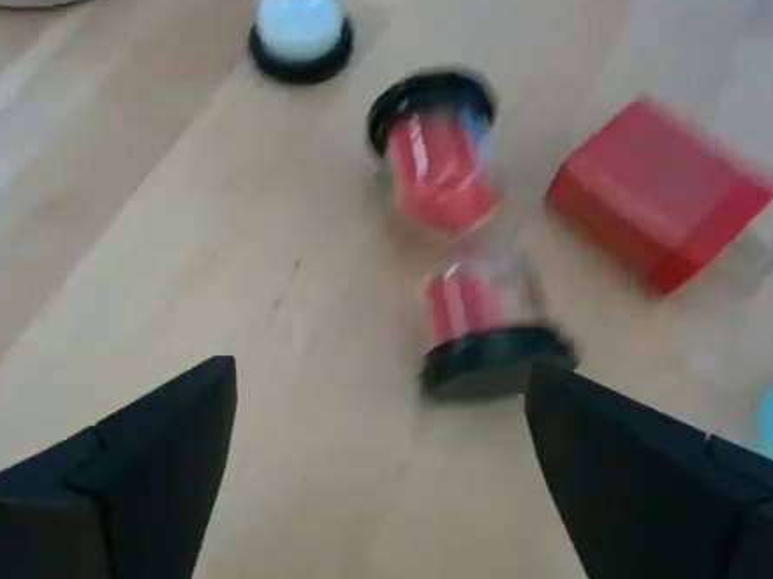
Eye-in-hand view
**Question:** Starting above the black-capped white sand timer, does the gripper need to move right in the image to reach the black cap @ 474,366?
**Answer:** yes

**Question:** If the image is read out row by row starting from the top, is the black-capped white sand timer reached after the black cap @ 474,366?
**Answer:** no

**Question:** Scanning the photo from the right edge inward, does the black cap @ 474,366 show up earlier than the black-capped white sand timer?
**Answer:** yes

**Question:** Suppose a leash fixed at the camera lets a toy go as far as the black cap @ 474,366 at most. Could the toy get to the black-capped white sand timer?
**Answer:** no

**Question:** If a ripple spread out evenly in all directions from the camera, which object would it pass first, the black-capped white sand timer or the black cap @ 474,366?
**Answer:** the black cap

